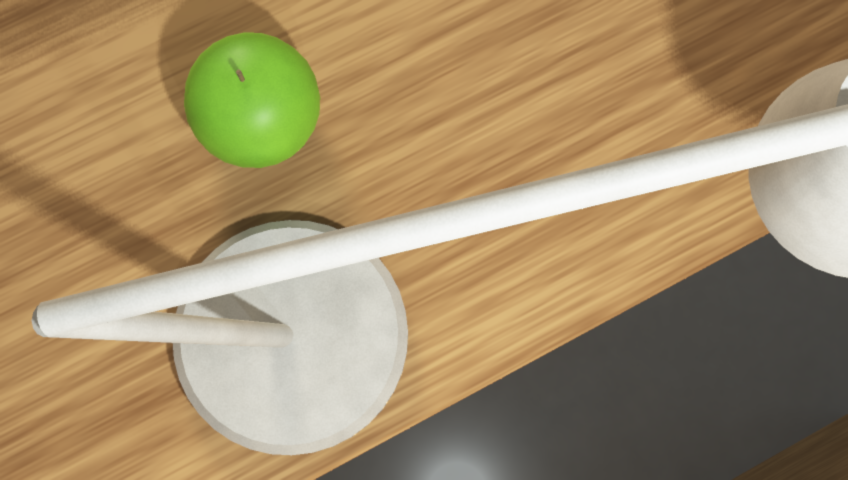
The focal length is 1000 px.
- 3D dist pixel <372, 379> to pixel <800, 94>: 250 mm.
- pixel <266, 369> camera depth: 505 mm.
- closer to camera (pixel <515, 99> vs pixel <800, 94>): Pixel <800, 94>.
